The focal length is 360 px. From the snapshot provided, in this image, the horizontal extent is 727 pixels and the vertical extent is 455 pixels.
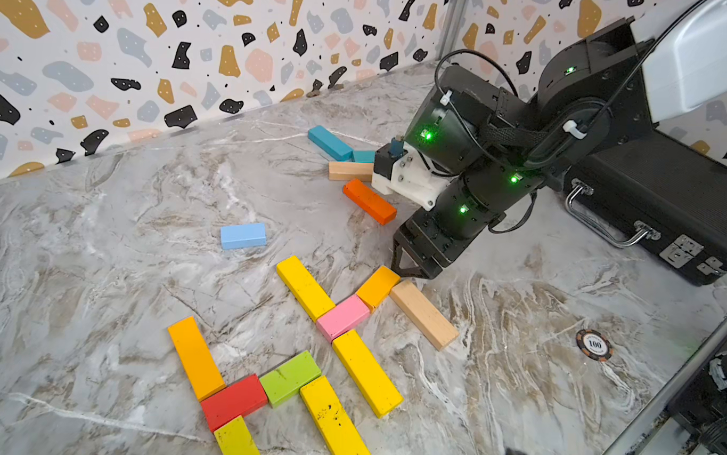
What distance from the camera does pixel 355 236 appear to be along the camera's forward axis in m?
0.52

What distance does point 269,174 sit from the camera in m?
0.58

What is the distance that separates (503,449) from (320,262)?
28.2 centimetres

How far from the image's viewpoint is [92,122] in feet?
1.80

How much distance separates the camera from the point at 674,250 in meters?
0.55

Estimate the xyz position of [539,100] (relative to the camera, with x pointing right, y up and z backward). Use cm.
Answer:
(13.6, 9.1, -31.4)

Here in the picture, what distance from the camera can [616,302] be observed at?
19.94 inches

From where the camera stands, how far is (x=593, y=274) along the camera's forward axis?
0.53 metres

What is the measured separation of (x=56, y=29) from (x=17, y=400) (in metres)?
0.45

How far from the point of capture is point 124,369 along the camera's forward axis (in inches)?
13.42

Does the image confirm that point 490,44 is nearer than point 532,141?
No

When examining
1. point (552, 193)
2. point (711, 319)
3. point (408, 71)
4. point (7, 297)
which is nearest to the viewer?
point (7, 297)

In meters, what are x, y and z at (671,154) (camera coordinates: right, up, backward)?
(0.475, 0.100, -0.635)

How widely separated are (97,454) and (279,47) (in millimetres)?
653

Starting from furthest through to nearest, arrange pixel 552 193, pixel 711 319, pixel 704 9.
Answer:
pixel 552 193 > pixel 711 319 > pixel 704 9

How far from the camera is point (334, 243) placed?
0.50m

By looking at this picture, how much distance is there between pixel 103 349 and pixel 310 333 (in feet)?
0.75

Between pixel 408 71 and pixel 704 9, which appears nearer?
pixel 704 9

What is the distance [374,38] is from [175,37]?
0.41 metres

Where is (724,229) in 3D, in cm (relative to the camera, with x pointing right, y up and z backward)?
(46.4, -0.7, -52.6)

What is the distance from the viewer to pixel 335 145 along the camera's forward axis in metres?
0.63

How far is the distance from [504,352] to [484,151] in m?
0.23

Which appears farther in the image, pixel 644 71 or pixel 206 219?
pixel 206 219
